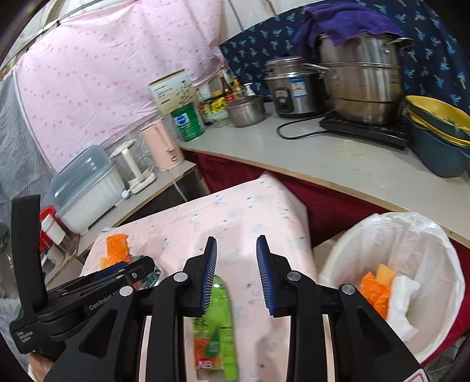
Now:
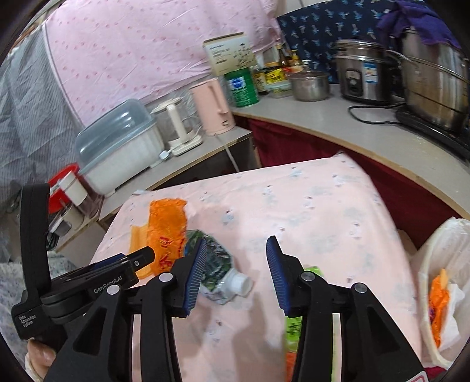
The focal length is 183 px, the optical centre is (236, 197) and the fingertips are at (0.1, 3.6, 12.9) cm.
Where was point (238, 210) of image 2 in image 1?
[173, 237]
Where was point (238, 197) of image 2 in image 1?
[173, 227]
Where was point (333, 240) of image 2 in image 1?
[239, 254]
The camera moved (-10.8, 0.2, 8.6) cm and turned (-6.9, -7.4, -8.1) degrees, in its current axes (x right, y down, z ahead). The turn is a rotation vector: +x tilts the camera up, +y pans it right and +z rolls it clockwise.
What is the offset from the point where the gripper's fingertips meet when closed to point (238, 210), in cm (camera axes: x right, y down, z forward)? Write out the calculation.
Match in image 1: (173, 237)
Lens distortion: too large to triangulate
Depth by eye ≈ 34.1 cm
Right of the camera = (x − centre x) × depth ÷ focal length = (238 − 236) × 34.1 ÷ 183 = 0.4 cm
Down from the camera = (y − centre y) × depth ÷ focal length = (210 − 197) × 34.1 ÷ 183 = 2.4 cm
Offset = (right, down, depth) − fingertips = (0.4, 2.4, 34.1) − (0.1, 3.6, 12.9) = (0.3, -1.2, 21.2) cm
Between the fingers? no
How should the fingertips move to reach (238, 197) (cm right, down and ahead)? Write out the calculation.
Match in image 1: (173, 227)
Lens distortion: too large to triangulate
Depth by eye ≈ 36.7 cm
Right of the camera = (x − centre x) × depth ÷ focal length = (238 − 236) × 36.7 ÷ 183 = 0.4 cm
Down from the camera = (y − centre y) × depth ÷ focal length = (197 − 197) × 36.7 ÷ 183 = 0.0 cm
Offset = (right, down, depth) − fingertips = (0.4, 0.0, 36.7) − (0.1, 3.6, 12.9) = (0.3, -3.6, 23.8) cm
Between the fingers? no
